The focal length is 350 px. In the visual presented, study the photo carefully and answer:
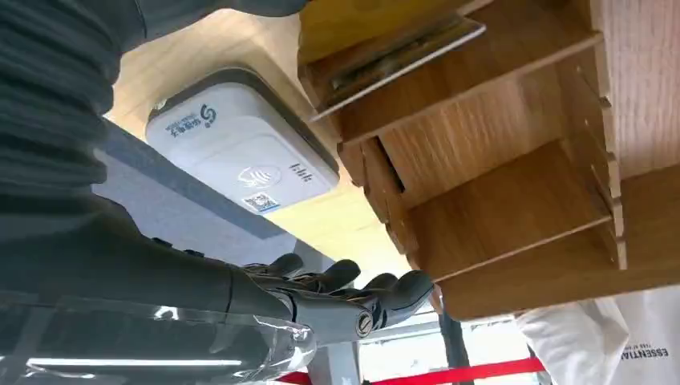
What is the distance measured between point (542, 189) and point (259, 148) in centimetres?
17.0

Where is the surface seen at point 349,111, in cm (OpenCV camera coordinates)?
(0.4, -3.8, 15.7)

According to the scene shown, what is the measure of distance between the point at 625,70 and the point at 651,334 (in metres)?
0.826

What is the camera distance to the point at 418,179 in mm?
215

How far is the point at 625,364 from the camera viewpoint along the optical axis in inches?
27.79

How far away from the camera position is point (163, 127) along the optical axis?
0.212m

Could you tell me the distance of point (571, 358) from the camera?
0.731 meters

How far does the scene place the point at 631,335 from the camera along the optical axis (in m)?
0.720

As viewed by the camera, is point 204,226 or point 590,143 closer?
point 590,143

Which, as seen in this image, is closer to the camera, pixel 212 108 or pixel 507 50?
pixel 507 50

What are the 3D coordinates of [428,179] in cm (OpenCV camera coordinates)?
(5.4, -1.0, 21.5)

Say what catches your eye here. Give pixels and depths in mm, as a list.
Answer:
- tray [513,200]: 191 mm
- white card sensor [240,156]: 234 mm

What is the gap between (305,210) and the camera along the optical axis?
0.357 m

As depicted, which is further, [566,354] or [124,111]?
[566,354]

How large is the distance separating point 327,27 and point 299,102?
93 mm

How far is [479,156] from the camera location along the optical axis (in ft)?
0.661

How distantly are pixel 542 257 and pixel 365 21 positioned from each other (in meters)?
0.167

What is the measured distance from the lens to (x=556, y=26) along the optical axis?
0.409ft
